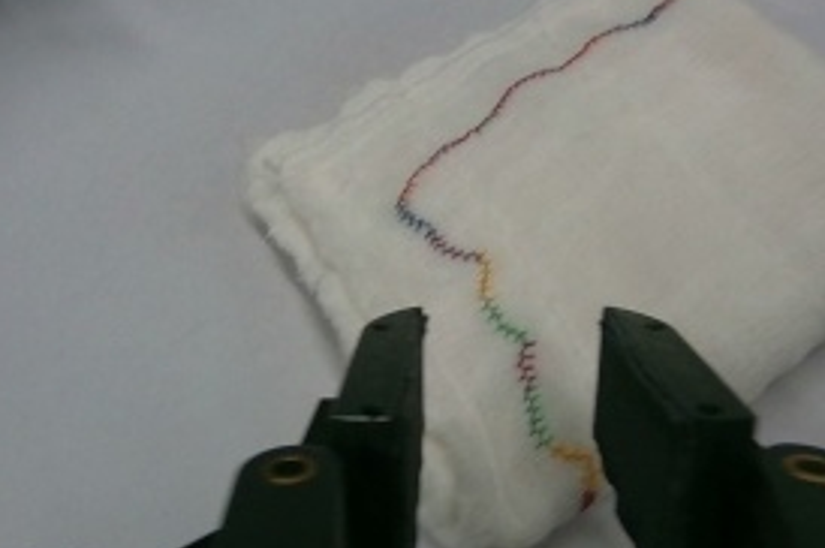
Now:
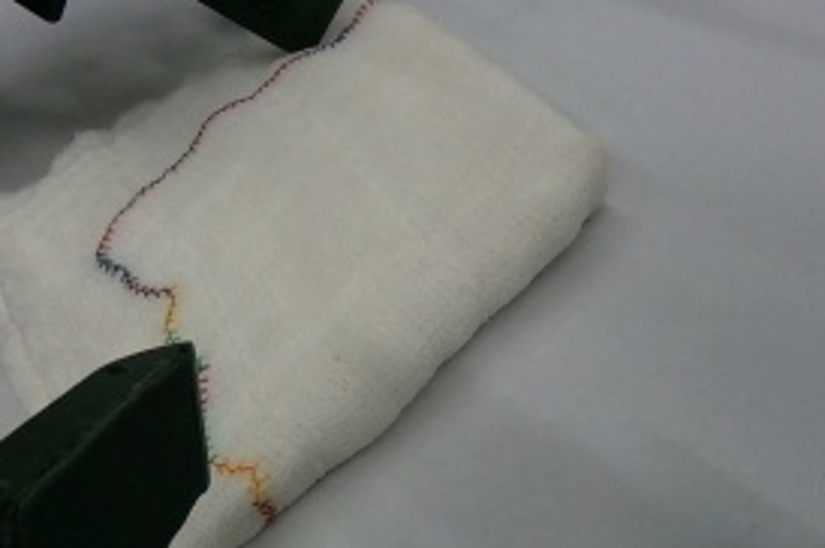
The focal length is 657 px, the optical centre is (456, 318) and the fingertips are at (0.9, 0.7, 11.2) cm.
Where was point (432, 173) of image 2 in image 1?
[770, 180]
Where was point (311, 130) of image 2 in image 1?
[630, 115]
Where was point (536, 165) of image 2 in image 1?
out of view
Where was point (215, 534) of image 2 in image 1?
[548, 516]
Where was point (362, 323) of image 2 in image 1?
[704, 328]
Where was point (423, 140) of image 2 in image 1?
[757, 143]
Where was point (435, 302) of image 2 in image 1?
[782, 318]
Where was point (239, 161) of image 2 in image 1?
[551, 134]
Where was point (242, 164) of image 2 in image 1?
[555, 138]
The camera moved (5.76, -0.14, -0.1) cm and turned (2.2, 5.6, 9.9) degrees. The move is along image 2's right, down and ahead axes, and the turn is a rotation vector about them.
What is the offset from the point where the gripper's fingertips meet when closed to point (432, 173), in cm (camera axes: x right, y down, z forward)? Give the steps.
Same point in image 1: (770, 180)
Lens distortion: small
Without the rotation = (770, 180) rotated by (-2.2, -5.6, -9.9) degrees = (668, 167)
Disparity in x = 668 - 432 = 236 px
Pixels from centre = 668 - 456 = 212 px
Depth = (focal length * move right - pixels from centre * move ahead) / disparity = (657 * 5.76 - 212 * (-0.1)) / 236 = (3784.32 - (-21.2)) / 236 = 3805.52 / 236 = 16.1 cm
Right of the camera = (x - centre x) * depth / focal length = (432 - 456) * 16.1 / 657 = -0.6 cm
Down from the camera = (y - centre y) * depth / focal length = (173 - 318) * 16.1 / 657 = -3.6 cm
Offset = (right, down, depth) - fingertips = (-0.6, -3.6, 16.1) - (0.9, 0.7, 11.2) = (-1.5, -4.3, 4.9) cm
If I closed now, would that point be between the fingertips? no
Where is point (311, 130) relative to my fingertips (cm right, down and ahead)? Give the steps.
Same point in image 1: (630, 115)
Lens distortion: small
Without the rotation = (630, 115) rotated by (-2.2, -5.6, -9.9) degrees = (528, 125)
Disparity in x = 528 - 311 = 217 px
Pixels from centre = 528 - 456 = 72 px
Depth = (focal length * move right - pixels from centre * move ahead) / disparity = (657 * 5.76 - 72 * (-0.1)) / 217 = (3784.32 - (-7.2)) / 217 = 3791.52 / 217 = 17.5 cm
Right of the camera = (x - centre x) * depth / focal length = (311 - 456) * 17.5 / 657 = -3.9 cm
Down from the camera = (y - centre y) * depth / focal length = (130 - 318) * 17.5 / 657 = -5.0 cm
Offset = (right, down, depth) - fingertips = (-3.9, -5.0, 17.5) - (0.9, 0.7, 11.2) = (-4.8, -5.7, 6.3) cm
If I closed now, would that point be between the fingertips? no
